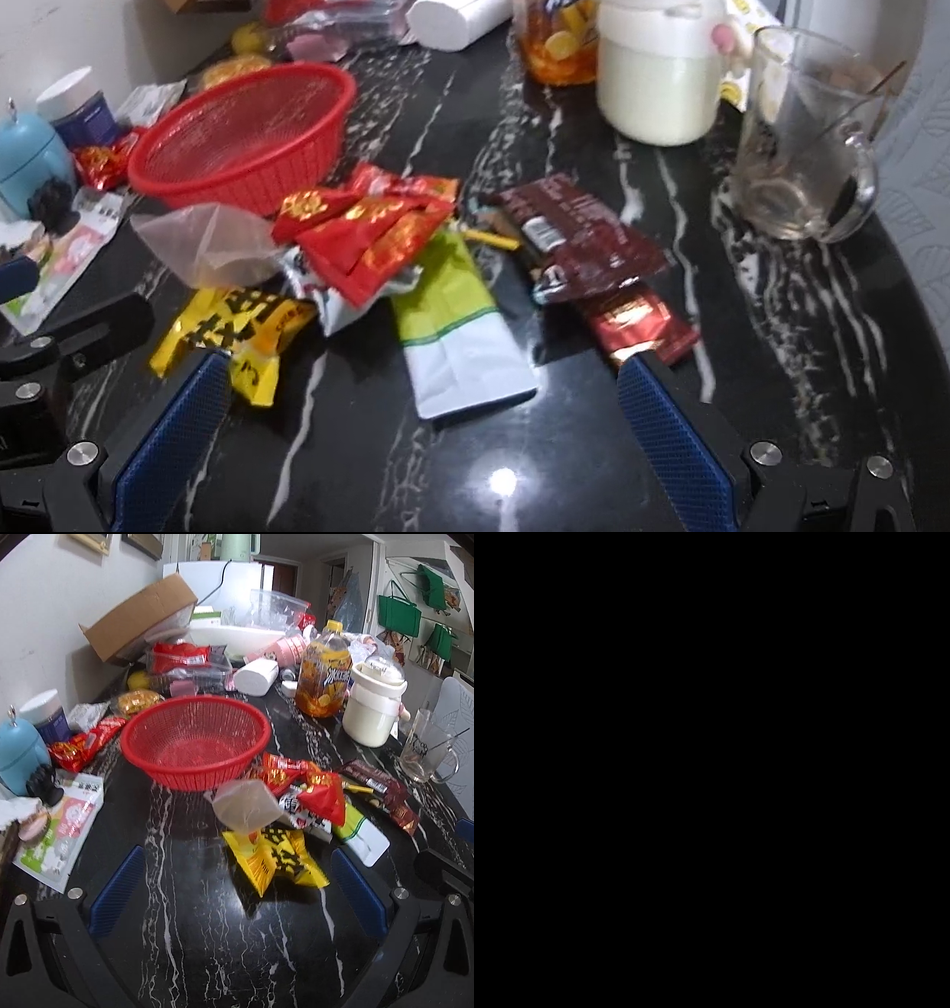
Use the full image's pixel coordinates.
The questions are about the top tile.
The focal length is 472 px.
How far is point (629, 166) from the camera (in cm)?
30.1
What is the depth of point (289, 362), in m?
0.221
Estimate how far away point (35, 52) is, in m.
0.366
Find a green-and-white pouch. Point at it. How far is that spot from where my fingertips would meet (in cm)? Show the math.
Where the fingertips would meet: at (429, 343), depth: about 12.9 cm
Green-and-white pouch: at (458, 336), depth: about 21.0 cm
Forward = object depth - fingertip depth = 21.0 - 12.9 = 8.1 cm
Right of the fingertips: about 1.4 cm
Down from the fingertips: about 1.9 cm
Straight-line distance = sqrt(forward^2 + right^2 + down^2) = sqrt(8.1^2 + 1.4^2 + 1.9^2) = 8.4 cm
